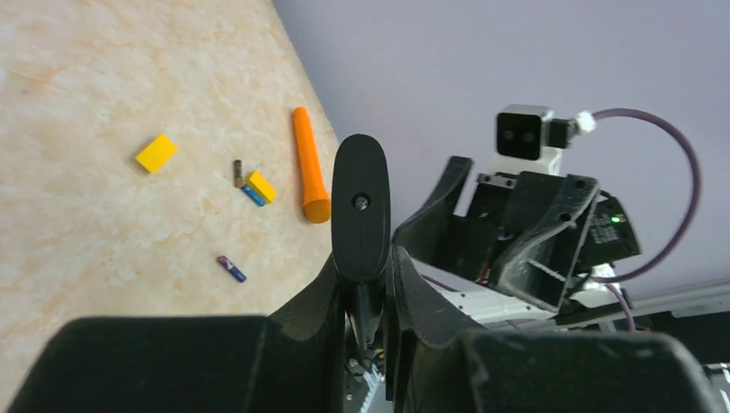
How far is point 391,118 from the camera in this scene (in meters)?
0.85

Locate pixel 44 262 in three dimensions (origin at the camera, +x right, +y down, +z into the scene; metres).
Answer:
(-0.277, 0.048, 0.312)

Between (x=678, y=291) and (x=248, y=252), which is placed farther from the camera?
(x=678, y=291)

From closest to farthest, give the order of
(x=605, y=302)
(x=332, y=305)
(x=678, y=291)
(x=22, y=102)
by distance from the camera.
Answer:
(x=332, y=305) < (x=22, y=102) < (x=605, y=302) < (x=678, y=291)

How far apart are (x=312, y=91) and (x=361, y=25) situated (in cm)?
18.1

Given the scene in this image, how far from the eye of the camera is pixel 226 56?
0.61 metres

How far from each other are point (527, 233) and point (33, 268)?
38.8 cm

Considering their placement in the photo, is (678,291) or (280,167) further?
(678,291)

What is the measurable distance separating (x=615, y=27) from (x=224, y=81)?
69.2 cm

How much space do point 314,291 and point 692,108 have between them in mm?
848

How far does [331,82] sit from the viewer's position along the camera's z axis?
34.25 inches

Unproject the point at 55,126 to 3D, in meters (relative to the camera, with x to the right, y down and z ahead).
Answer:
(-0.304, -0.077, 0.355)

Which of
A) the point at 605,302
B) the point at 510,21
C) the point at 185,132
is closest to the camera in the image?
the point at 185,132

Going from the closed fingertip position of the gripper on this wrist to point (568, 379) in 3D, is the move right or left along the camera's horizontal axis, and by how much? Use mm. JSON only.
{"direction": "right", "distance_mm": 17}

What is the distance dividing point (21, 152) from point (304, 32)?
0.66m

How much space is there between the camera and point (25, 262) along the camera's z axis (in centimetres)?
30.1

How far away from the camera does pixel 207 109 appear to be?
533 millimetres

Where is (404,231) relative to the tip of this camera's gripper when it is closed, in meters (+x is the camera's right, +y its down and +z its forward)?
(0.023, -0.002, 0.114)

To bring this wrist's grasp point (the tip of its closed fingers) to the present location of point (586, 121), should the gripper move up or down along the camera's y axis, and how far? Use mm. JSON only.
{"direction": "up", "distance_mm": 89}

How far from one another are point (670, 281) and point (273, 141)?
0.85m

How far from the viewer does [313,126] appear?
30.77 inches

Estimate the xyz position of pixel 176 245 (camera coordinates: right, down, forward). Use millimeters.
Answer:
(-222, 45, 422)

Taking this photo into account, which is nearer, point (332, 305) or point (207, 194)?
point (332, 305)

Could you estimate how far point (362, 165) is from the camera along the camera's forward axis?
96mm

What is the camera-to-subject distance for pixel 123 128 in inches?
16.29

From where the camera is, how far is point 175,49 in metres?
0.52

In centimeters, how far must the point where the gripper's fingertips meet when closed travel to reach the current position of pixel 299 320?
6.9
